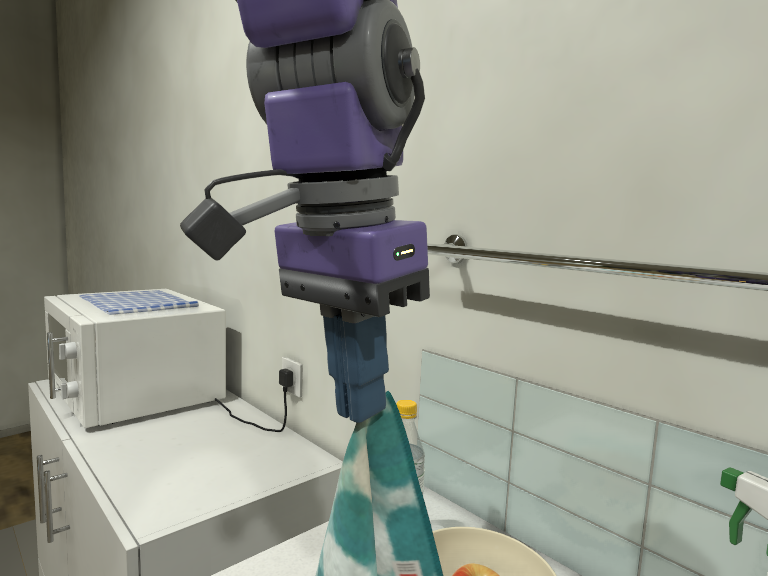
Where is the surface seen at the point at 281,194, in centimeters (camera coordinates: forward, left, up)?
(28.9, 5.9, 5.4)

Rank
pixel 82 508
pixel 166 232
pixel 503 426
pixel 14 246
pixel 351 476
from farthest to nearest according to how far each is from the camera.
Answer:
pixel 14 246, pixel 166 232, pixel 82 508, pixel 503 426, pixel 351 476

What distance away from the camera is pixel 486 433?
2.659ft

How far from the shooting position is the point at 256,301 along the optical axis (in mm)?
1363

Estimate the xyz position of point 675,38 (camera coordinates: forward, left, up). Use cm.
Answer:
(58.1, -34.0, 29.1)

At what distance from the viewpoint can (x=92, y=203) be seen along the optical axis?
2598 millimetres

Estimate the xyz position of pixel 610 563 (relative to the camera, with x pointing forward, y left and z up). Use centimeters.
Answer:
(67.1, -30.5, -37.1)

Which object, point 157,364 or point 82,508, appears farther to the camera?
point 157,364

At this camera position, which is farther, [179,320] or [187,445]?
[179,320]

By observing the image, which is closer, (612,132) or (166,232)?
(612,132)

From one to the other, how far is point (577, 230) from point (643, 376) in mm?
207

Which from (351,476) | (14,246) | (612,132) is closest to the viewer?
(351,476)

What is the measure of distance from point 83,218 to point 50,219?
1.581 feet

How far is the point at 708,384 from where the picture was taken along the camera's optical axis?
578 mm

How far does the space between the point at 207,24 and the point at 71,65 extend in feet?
5.919

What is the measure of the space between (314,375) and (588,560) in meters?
0.681

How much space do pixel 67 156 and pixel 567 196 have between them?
3185 mm

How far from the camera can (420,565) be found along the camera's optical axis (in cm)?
39.1

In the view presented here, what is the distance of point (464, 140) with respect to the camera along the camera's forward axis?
0.813 metres

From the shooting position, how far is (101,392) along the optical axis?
3.938 ft

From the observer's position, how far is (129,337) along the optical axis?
4.027 ft

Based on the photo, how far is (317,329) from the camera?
115.6 centimetres

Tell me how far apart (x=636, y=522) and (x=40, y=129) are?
354.1 cm
